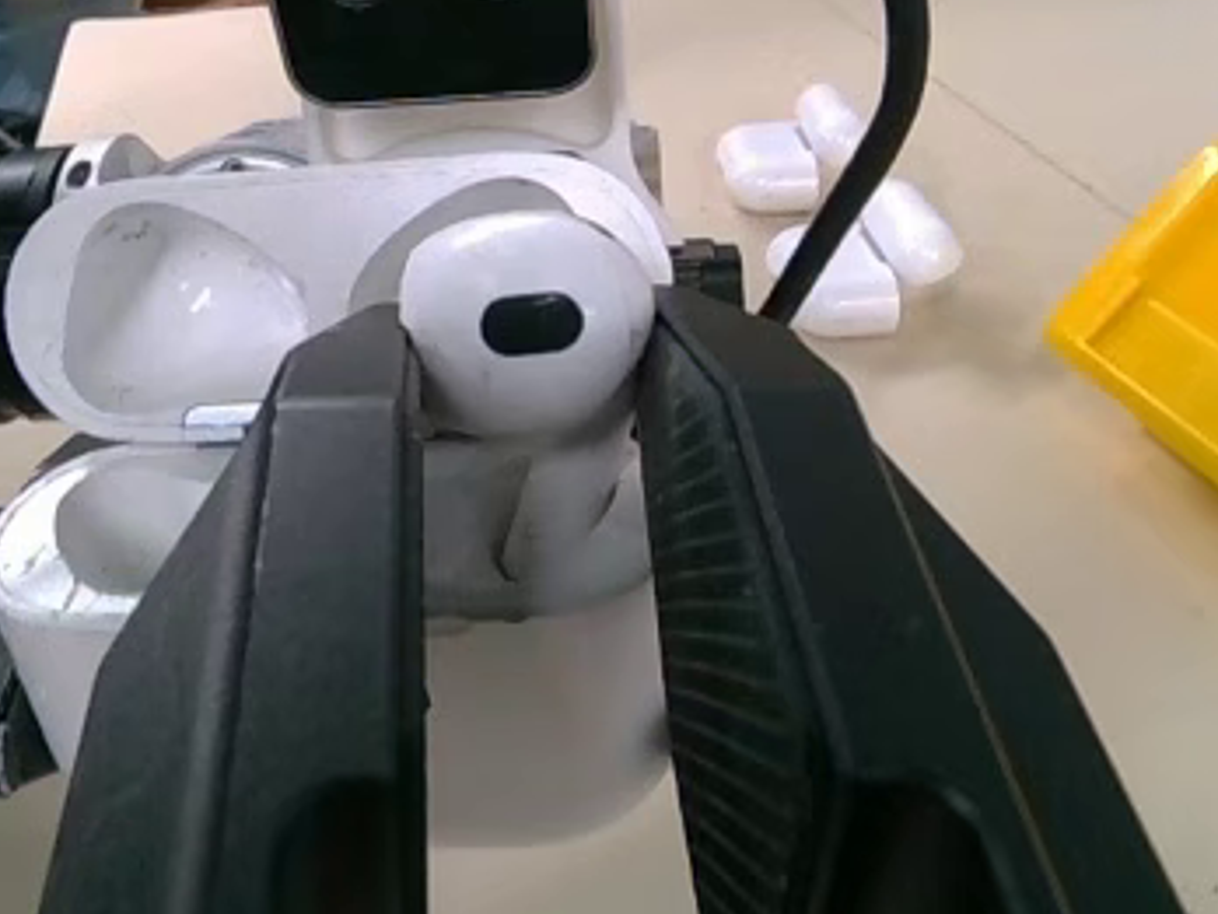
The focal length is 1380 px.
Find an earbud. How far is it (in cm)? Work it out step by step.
Location: (519, 323)
Opposite edges: (404, 323), (652, 323)
Apparent size = 652 - 404 = 248 px
Actual size ≈ 1.8 cm
Depth = focal length · actual size / apparent size = 1380 · 1.8 / 248 = 10.0 cm
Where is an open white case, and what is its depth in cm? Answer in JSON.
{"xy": [169, 309], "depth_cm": 14.7}
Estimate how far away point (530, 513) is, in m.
0.11
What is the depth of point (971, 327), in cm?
41.6
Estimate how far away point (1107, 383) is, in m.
0.35
